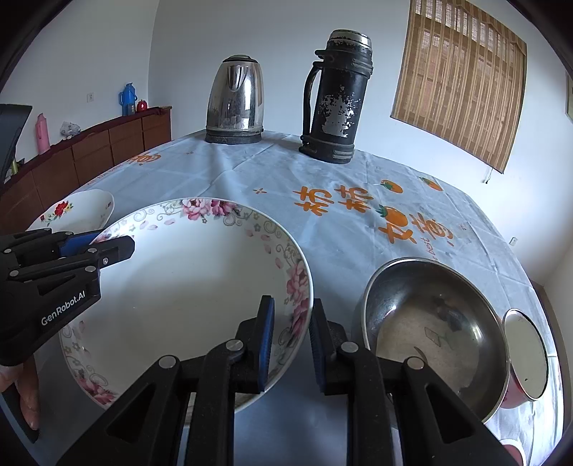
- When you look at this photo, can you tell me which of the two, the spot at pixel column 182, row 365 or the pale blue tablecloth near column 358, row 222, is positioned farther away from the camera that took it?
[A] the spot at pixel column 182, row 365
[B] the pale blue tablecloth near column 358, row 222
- B
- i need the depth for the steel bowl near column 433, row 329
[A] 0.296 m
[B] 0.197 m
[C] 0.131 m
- C
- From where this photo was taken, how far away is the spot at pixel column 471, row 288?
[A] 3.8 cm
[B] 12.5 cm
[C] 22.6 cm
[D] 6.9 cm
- B
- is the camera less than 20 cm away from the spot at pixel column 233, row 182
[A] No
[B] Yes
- A
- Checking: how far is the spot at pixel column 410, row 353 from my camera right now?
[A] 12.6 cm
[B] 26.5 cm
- A
